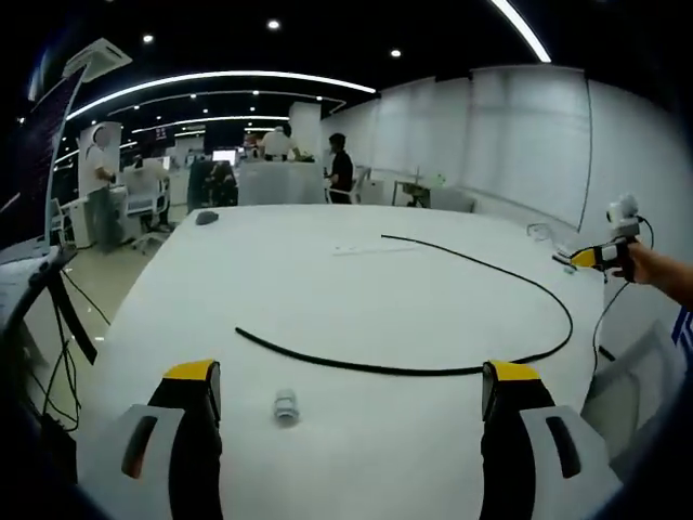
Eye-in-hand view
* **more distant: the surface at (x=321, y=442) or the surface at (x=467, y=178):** The surface at (x=467, y=178)
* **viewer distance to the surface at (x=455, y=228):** 103.7 cm
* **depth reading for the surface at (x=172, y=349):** 21.7 cm
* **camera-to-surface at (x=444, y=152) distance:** 275.9 cm
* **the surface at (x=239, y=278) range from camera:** 40.5 cm
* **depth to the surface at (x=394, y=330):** 32.1 cm
